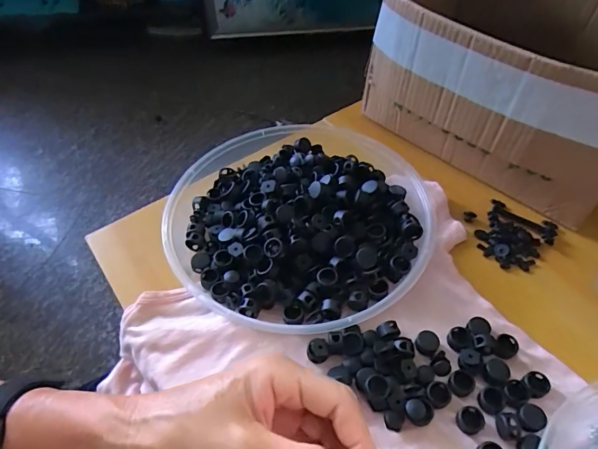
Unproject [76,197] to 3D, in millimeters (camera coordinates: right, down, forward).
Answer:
(-593, -71, 1094)

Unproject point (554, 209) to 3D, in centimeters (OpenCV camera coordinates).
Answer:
(24.5, -1.4, 39.3)

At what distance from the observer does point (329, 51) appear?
149.8cm

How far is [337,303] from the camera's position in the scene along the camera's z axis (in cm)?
32.6

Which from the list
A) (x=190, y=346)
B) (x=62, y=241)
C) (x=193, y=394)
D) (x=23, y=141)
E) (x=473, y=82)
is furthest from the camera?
(x=23, y=141)

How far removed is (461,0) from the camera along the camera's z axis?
546mm

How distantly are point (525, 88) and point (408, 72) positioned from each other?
11.3 centimetres

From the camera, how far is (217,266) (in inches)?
13.99

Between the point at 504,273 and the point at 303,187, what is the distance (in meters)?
0.196

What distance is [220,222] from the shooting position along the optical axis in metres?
0.386

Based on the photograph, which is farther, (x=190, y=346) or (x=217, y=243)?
(x=217, y=243)

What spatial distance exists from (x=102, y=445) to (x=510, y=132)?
0.385m

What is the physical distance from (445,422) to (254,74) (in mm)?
1375

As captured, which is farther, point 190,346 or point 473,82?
point 473,82

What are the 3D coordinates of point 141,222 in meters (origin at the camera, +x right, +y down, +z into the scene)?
(-0.154, -0.002, 0.401)

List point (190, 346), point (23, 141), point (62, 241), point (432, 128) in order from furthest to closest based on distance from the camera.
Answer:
1. point (23, 141)
2. point (62, 241)
3. point (432, 128)
4. point (190, 346)

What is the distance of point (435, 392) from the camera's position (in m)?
0.295

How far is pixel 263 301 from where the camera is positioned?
0.329m

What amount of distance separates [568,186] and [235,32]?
4.459 feet

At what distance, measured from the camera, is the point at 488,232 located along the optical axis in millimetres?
391

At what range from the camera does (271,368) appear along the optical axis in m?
0.223

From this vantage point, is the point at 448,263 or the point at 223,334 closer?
the point at 223,334

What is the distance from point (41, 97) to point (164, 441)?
1531 millimetres
